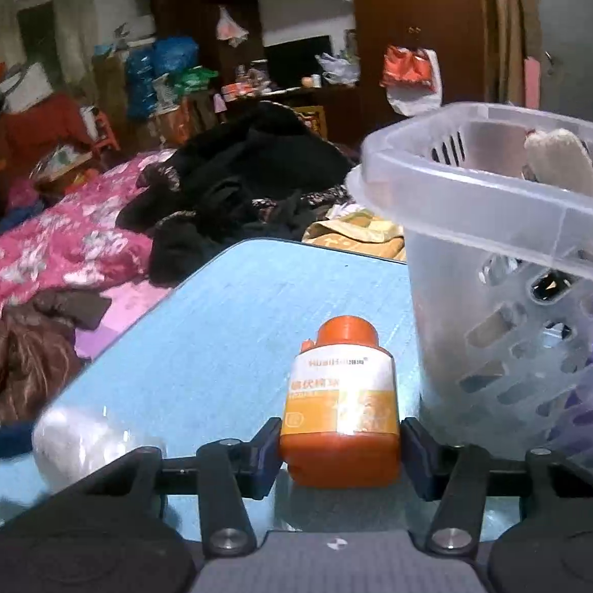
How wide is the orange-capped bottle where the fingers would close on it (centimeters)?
4.0 cm.
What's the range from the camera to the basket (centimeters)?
10.8 cm.
